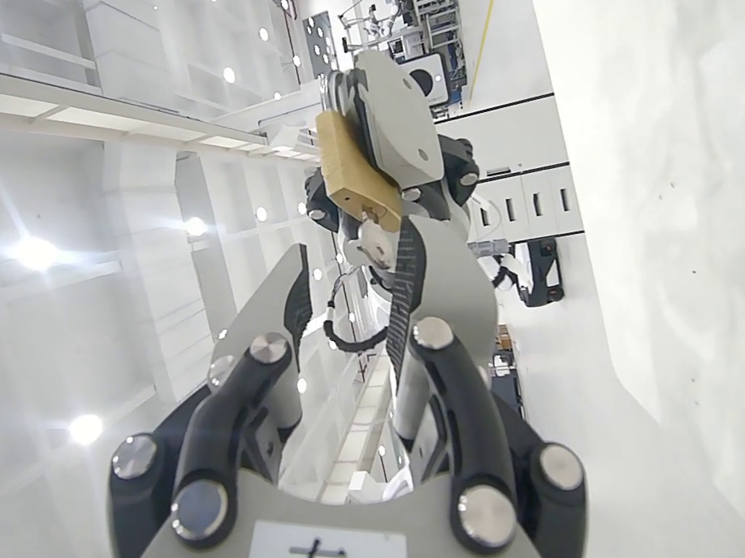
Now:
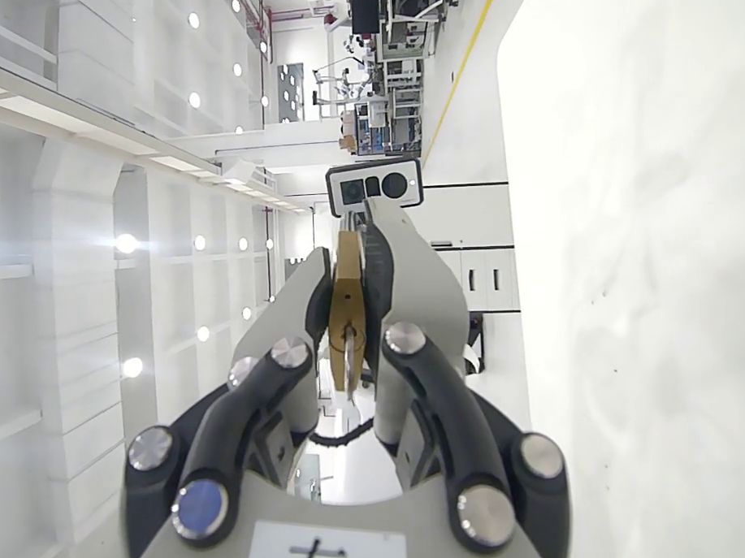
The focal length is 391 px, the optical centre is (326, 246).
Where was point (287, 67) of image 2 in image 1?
[312, 19]
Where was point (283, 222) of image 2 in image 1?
hidden
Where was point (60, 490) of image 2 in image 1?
hidden
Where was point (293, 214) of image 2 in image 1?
hidden
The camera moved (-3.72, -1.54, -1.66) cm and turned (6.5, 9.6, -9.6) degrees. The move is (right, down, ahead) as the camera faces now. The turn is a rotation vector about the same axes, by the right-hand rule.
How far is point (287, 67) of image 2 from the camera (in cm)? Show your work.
In image 1: (312, 19)
Lens distortion: small
Corrected for the turn = (312, 19) rotated by (-6.5, -9.6, 9.6) degrees = (281, 68)
Disparity in x = 281 - 287 = -6 px, too small to triangulate
Estimated depth ≈ 653.6 cm
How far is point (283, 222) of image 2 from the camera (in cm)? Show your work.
In image 1: hidden, so can't triangulate
Estimated depth ≈ 687.6 cm
